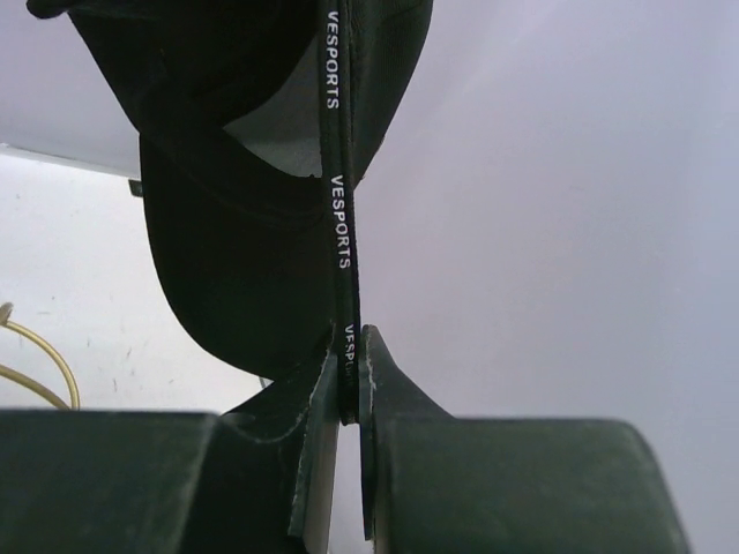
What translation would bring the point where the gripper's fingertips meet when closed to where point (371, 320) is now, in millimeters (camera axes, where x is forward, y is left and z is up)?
(429, -8, -30)

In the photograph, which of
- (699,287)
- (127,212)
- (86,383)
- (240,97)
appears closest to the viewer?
(240,97)

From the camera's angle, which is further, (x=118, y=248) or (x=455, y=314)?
(x=118, y=248)

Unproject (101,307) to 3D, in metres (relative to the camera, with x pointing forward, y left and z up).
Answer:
(0.550, 0.330, -0.029)

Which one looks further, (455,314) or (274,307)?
(455,314)

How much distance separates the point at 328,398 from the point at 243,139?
0.487ft

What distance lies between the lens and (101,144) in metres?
0.671

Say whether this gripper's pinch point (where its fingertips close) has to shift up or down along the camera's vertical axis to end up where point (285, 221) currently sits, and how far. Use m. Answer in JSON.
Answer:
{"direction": "up", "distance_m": 0.042}

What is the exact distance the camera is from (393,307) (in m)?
0.556

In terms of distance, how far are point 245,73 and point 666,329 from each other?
1.213ft

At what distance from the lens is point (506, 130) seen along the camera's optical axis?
45.9 centimetres

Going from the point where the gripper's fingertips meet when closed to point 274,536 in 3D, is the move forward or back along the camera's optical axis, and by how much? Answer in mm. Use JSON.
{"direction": "back", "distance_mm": 96}

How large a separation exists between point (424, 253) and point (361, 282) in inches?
4.02

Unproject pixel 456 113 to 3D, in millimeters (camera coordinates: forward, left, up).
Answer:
(497, -96, 188)

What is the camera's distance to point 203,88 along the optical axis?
191 millimetres

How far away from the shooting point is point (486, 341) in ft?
1.558

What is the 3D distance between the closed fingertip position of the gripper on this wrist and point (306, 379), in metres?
0.054

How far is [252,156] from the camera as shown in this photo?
0.631 ft

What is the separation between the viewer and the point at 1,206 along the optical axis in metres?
0.537

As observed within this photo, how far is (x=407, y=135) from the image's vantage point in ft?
1.782

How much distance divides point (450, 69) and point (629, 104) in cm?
19.6

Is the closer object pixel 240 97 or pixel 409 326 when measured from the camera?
pixel 240 97

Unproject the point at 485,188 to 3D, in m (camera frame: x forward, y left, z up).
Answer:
(0.475, -0.122, 0.100)

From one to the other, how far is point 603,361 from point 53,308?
0.583 meters

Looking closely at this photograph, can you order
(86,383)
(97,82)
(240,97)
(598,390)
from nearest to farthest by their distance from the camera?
(240,97), (598,390), (86,383), (97,82)

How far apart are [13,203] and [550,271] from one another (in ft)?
2.055

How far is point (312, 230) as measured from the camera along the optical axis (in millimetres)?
180
